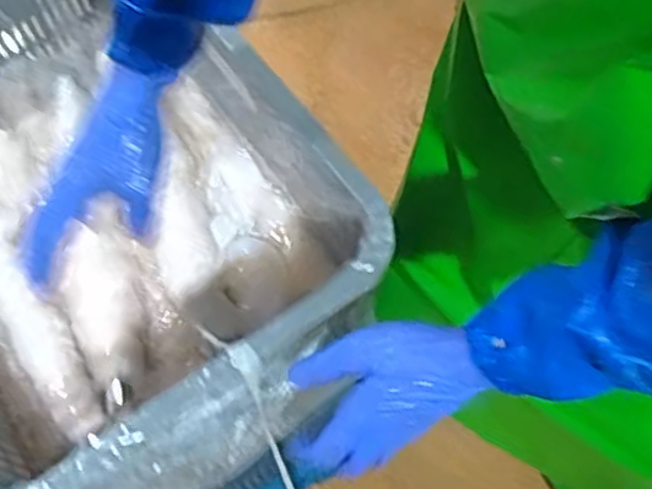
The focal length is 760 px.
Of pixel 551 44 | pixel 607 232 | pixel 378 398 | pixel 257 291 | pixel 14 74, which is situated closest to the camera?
pixel 551 44

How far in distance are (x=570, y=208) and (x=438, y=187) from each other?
0.305 meters

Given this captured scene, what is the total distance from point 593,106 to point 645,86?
3.0 cm

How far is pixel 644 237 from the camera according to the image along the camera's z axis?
415 millimetres

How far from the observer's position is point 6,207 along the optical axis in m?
0.765

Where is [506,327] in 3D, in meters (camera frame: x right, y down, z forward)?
(0.106, 0.048, 0.452)

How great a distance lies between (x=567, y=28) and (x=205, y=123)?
519 mm

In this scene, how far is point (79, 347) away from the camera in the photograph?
695 millimetres

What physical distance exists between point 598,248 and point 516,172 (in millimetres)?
202

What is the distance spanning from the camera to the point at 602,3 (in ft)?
1.044

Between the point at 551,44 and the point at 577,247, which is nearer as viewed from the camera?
the point at 551,44

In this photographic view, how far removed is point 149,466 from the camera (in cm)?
55.8

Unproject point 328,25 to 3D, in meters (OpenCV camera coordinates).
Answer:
(0.006, -0.474, 1.615)

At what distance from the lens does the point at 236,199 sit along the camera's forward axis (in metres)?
0.757

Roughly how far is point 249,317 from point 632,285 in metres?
0.383

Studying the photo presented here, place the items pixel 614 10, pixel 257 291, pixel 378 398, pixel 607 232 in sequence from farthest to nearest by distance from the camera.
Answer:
pixel 257 291 → pixel 378 398 → pixel 607 232 → pixel 614 10

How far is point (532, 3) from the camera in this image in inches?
14.07

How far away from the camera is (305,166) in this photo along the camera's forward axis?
646 millimetres

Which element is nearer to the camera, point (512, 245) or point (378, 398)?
point (378, 398)

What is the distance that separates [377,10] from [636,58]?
4.552 feet

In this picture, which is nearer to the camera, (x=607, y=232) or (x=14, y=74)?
(x=607, y=232)

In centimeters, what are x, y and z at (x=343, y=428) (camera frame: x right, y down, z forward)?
(1.2, 12.2, 51.9)

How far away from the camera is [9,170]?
2.587 ft
